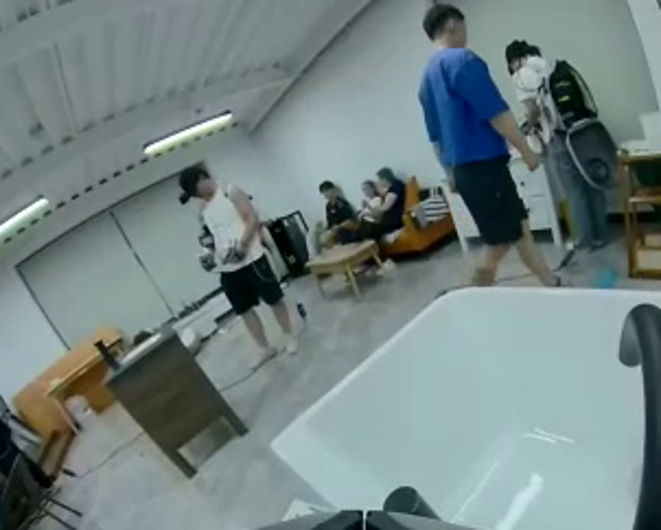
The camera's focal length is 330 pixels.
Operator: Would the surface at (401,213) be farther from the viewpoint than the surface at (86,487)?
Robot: yes
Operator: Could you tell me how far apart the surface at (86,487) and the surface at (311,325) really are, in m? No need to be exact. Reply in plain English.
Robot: Around 2.5 metres.
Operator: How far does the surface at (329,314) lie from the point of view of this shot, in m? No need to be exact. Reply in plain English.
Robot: That's 3.1 metres.
